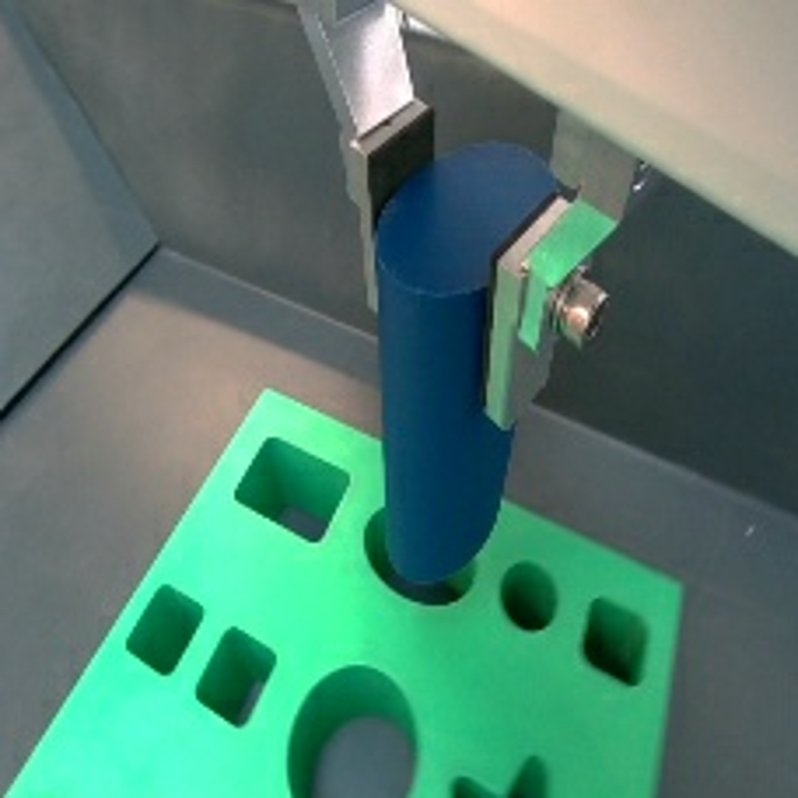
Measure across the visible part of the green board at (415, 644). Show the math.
Physical size ≈ 25.0 cm
Endpoints: (103, 644), (673, 644)
Size in pixels = 673 - 103 = 570 px
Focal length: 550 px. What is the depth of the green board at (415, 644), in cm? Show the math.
Distance from the camera = focal length · physical size / size in pixels = 550 · 25.0 / 570 = 24.1 cm
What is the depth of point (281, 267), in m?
0.407
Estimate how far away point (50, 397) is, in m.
0.375
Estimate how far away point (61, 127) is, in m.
0.412
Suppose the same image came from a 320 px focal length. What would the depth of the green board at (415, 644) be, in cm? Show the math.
Distance from the camera = focal length · physical size / size in pixels = 320 · 25.0 / 570 = 14.0 cm
